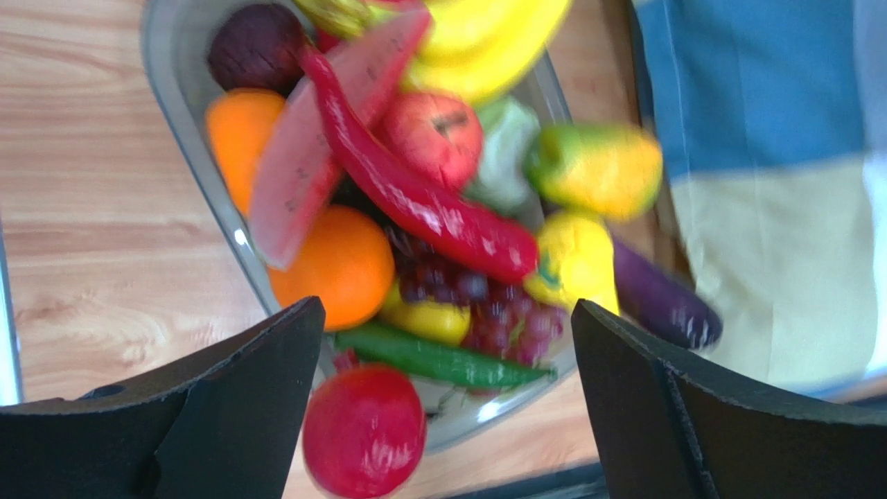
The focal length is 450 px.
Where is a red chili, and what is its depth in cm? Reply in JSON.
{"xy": [475, 238], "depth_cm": 23.4}
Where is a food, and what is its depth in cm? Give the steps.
Position in the image: (592, 168)
Edges: (582, 208), (606, 125)
Apparent size = sqrt((606 - 582)^2 + (208 - 125)^2) = 86 px
Actual size ≈ 5.4 cm
Distance = focal length * actual size / apparent size = 450 * 5.4 / 86 = 28.3 cm
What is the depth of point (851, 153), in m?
0.343
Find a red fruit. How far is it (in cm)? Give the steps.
Position in the image: (429, 125)
Edges: (389, 108), (479, 159)
Apparent size = sqrt((479 - 389)^2 + (159 - 108)^2) = 103 px
Actual size ≈ 5.7 cm
Distance = focal length * actual size / apparent size = 450 * 5.7 / 103 = 24.9 cm
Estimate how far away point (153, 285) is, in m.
0.331
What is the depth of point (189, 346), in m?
0.341
